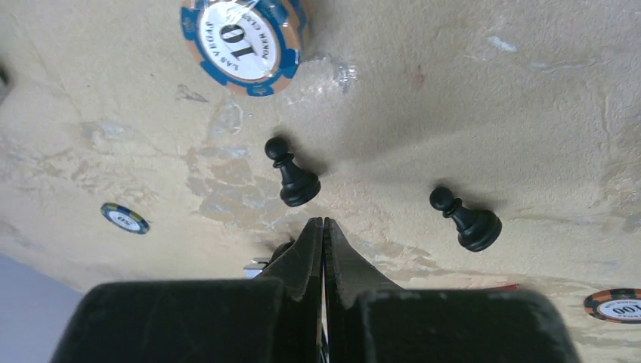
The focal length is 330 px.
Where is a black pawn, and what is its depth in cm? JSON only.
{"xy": [479, 226], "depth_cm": 14.7}
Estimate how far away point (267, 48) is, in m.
0.10
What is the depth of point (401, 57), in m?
0.11
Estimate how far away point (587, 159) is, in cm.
12.3
